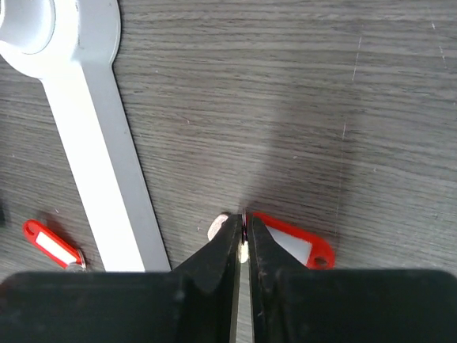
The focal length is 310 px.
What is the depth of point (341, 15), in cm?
11.8
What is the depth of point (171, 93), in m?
0.15
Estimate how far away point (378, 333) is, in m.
0.03
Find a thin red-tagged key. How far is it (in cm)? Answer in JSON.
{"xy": [43, 238], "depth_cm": 19.9}
